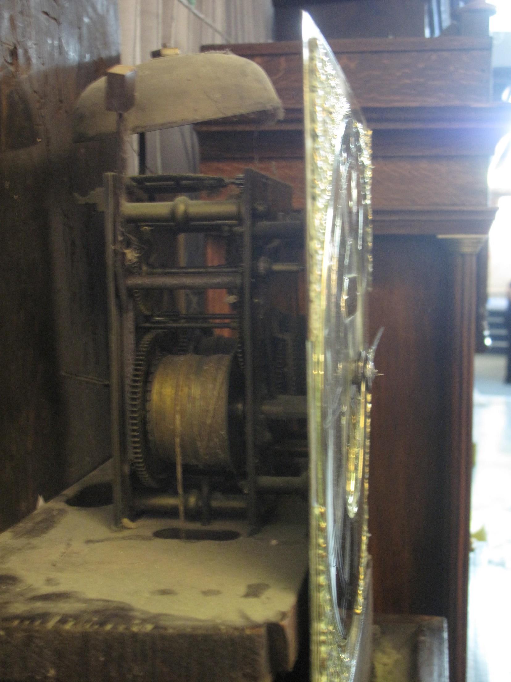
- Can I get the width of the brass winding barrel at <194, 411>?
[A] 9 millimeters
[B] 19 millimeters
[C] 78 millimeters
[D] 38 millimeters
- [D]
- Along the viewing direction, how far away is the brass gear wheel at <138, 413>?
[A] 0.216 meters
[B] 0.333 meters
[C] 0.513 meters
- [C]
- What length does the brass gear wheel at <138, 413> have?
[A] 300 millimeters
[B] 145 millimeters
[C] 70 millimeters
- [C]
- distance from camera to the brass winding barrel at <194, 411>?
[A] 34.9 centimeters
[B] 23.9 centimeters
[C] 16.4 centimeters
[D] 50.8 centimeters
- [D]
